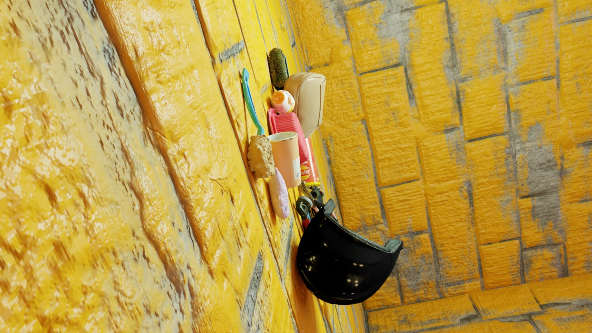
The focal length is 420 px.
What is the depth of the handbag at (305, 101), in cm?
130.6
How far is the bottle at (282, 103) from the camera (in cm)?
118.0
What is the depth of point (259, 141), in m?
0.82
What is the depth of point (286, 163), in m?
0.96
